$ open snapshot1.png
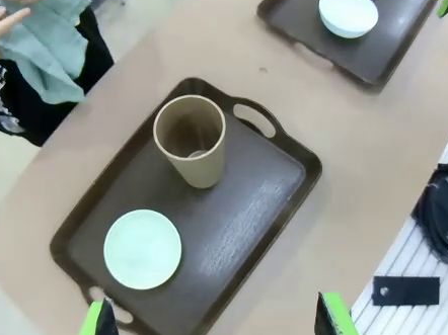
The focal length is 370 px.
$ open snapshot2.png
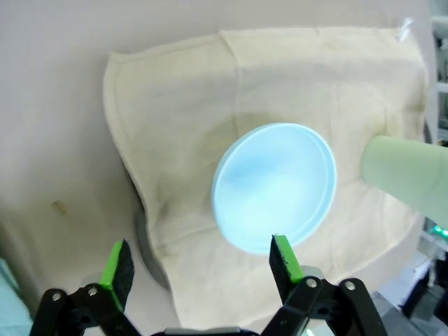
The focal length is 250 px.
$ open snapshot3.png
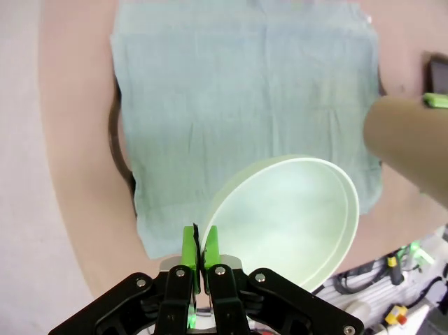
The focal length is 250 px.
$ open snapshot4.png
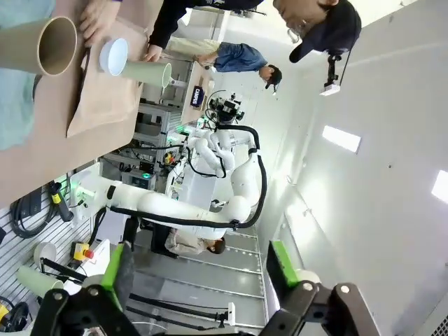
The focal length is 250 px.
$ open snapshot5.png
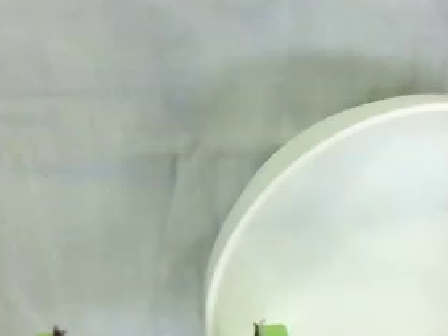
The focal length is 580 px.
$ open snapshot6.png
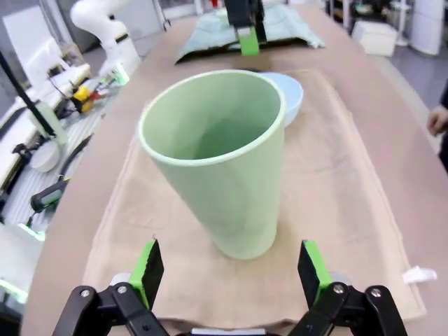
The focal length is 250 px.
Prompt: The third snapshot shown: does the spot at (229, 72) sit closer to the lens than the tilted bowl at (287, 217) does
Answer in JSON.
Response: {"estimate": false}

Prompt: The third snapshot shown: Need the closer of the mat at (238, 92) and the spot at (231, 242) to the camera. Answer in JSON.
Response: {"estimate": "spot at (231, 242)"}

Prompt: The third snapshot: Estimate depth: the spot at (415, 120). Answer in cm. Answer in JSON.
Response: {"estimate_cm": 15.3}

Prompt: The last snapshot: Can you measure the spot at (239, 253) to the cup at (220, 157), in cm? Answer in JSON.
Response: {"estimate_cm": 13.9}

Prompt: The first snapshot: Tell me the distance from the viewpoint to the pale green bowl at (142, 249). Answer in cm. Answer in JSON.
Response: {"estimate_cm": 53.1}

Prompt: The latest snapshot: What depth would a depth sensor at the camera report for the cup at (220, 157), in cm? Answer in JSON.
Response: {"estimate_cm": 11.2}

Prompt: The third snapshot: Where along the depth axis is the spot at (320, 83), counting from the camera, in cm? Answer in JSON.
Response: {"estimate_cm": 34.1}

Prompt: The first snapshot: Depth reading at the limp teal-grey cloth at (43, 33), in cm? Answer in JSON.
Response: {"estimate_cm": 52.2}

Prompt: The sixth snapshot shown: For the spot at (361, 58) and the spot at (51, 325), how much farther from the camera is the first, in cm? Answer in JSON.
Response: {"estimate_cm": 23.9}

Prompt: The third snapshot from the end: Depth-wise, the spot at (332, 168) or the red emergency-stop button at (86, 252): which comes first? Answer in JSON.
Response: {"estimate": "red emergency-stop button at (86, 252)"}

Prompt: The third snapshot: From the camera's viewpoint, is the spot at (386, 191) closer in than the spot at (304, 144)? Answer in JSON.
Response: {"estimate": false}

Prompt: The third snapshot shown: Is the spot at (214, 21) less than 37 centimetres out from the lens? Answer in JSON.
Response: {"estimate": true}

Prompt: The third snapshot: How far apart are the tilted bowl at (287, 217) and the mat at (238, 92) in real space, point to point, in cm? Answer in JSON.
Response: {"estimate_cm": 20.1}

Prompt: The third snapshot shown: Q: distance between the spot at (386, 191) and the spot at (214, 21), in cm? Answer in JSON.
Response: {"estimate_cm": 42.2}

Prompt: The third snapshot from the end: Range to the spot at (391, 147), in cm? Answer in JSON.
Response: {"estimate_cm": 177.1}

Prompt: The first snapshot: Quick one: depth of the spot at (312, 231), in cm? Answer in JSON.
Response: {"estimate_cm": 56.1}

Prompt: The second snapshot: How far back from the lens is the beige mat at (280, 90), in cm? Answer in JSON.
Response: {"estimate_cm": 22.3}

